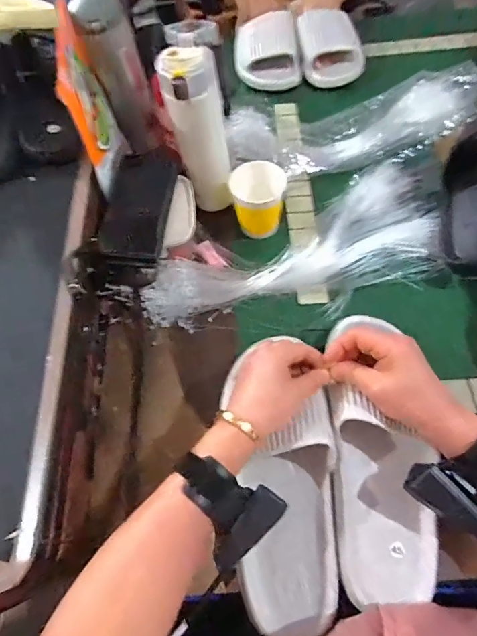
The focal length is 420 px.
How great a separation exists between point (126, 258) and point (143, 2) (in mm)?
827

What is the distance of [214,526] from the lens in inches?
13.96

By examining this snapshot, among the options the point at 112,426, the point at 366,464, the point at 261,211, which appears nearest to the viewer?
the point at 366,464

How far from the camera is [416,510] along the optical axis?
1.351 feet

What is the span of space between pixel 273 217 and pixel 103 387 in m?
0.313

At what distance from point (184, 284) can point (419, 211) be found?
0.335 metres

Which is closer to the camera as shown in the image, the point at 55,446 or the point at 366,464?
the point at 55,446

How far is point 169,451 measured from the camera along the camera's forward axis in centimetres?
47.0

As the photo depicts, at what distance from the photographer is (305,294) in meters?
0.550

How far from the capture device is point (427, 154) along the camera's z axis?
2.094 feet

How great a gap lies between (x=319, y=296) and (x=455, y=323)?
0.166 metres

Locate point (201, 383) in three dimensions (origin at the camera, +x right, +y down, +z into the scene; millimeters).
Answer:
(-45, 80, 521)

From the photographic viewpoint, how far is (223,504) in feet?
1.178

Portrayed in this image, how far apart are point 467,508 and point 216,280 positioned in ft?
1.195

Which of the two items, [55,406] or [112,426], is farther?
[112,426]

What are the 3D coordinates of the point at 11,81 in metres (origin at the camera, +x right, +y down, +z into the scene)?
(-0.298, -0.310, 0.556)

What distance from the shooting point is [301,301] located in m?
0.550

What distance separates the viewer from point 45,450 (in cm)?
38.1

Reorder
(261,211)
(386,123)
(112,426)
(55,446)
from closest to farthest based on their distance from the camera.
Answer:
(55,446) → (112,426) → (261,211) → (386,123)

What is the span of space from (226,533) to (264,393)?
4.78 inches

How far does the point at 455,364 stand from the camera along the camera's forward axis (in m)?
0.510

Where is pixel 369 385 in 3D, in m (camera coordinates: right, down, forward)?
(0.126, 0.065, 0.409)
